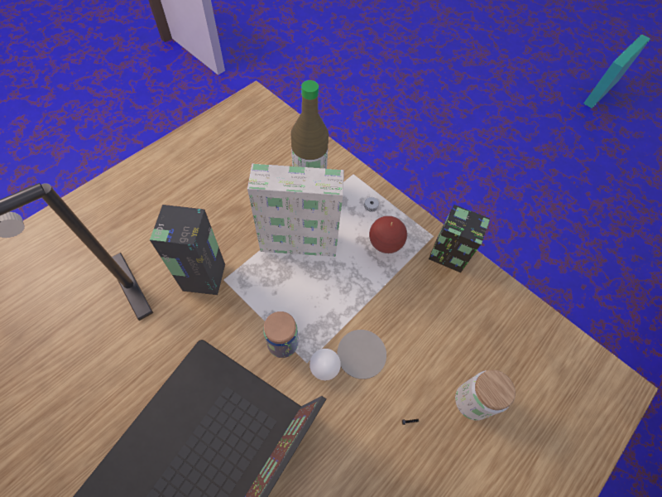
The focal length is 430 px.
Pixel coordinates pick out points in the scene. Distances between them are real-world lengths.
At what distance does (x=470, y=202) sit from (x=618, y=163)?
0.773 m

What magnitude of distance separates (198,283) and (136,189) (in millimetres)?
326

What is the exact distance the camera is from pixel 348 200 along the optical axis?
1.002 m

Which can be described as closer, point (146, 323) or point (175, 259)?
point (175, 259)

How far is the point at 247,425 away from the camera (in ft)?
2.436

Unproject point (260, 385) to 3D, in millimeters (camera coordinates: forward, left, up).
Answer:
(777, 129, -250)

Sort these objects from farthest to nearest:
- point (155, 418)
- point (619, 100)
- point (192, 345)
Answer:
point (619, 100) → point (192, 345) → point (155, 418)

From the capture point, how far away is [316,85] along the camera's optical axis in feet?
2.463

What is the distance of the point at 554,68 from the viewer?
227.8 centimetres

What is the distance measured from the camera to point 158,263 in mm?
900

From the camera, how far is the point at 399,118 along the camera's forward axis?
2044mm

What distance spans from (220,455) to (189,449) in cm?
5.4

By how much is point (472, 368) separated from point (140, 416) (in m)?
0.614

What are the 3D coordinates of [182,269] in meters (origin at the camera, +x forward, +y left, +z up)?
(0.778, 0.272, -0.039)

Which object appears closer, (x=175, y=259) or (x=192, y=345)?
(x=175, y=259)

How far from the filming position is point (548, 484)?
2.399 ft

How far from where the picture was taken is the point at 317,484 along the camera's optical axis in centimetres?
71.5
